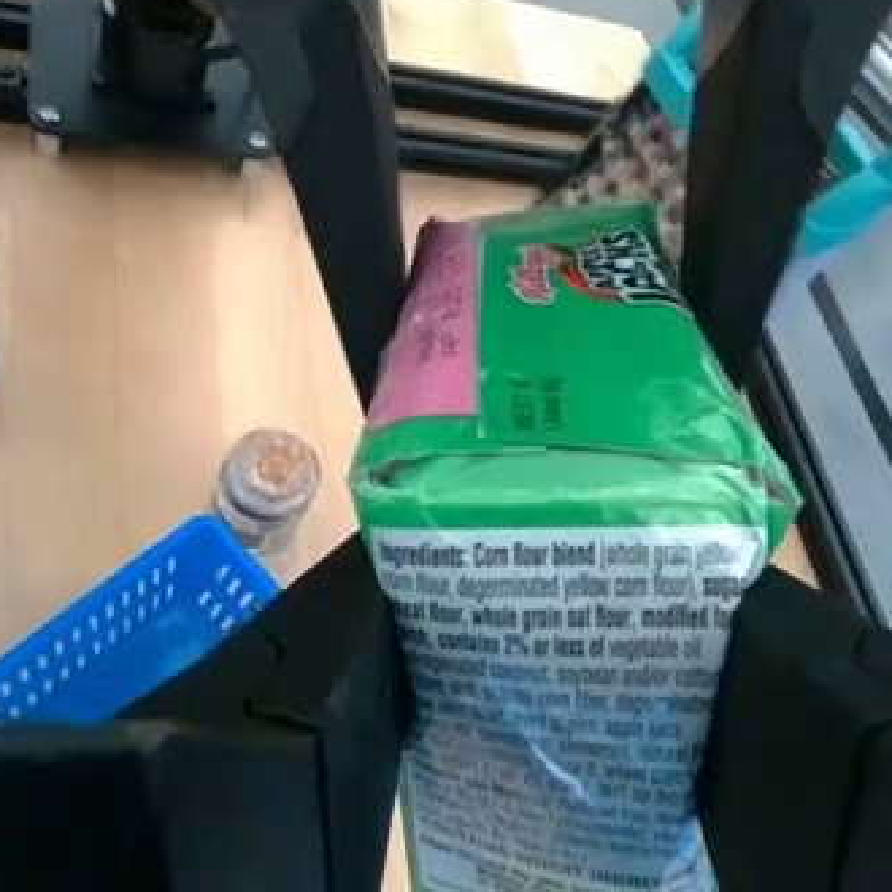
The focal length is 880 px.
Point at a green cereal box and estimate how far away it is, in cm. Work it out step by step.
Pixel: (577, 496)
Opposite edges: (370, 553), (773, 544)
Span in the image = sqrt((773 - 370)^2 + (553 - 544)^2) = 403 px
True span: about 3.7 cm
Distance = focal length * true span / span in the image = 880 * 3.7 / 403 = 8.1 cm
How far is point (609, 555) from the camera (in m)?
0.079
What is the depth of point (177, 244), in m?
0.462
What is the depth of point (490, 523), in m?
0.079
